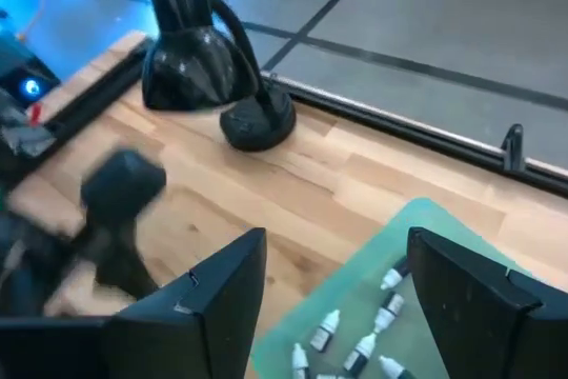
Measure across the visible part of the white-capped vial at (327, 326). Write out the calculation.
Actual size ~ 4.9 cm
Edges: (315, 349), (337, 310)
Size in the image = sqrt((337 - 315)**2 + (349 - 310)**2) = 45 px
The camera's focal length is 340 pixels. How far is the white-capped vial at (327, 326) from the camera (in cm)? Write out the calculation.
Depth = focal length * actual size / size in the image = 340 * 4.9 / 45 = 37.0 cm
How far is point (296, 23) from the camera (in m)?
2.366
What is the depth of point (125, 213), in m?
0.193
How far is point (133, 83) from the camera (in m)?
0.726
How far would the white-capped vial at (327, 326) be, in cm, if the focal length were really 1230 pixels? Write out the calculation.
Depth = focal length * actual size / size in the image = 1230 * 4.9 / 45 = 133.9 cm
